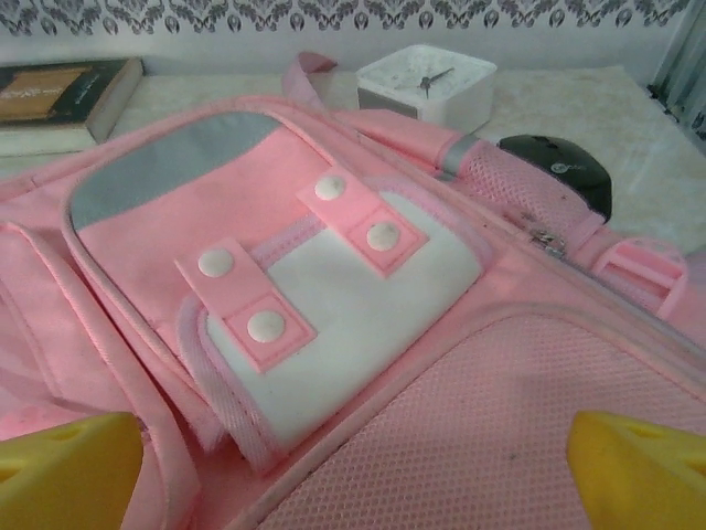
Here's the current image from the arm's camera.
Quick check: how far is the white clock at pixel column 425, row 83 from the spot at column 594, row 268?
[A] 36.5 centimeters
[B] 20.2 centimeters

B

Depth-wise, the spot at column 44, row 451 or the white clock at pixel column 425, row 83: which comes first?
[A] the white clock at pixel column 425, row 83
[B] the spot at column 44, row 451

B

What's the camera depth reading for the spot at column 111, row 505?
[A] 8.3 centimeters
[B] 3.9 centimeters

A

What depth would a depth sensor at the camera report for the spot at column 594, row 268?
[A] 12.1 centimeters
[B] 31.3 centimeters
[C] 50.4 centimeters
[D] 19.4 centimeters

D

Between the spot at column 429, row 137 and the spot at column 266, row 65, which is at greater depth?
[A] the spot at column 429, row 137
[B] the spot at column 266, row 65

B

